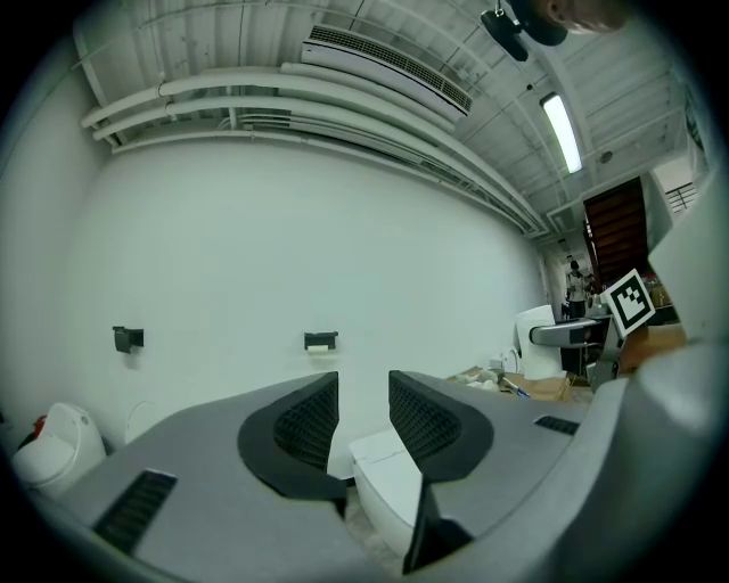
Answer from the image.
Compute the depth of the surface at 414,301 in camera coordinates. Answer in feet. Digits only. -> 4.1
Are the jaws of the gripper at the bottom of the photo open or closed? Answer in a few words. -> Open, with a gap
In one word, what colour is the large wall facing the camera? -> White
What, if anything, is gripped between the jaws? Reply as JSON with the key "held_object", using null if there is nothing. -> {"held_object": null}
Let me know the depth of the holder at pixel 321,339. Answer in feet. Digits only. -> 3.1
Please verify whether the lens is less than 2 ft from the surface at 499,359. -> Nope
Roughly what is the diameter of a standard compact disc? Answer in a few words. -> About 12 centimetres
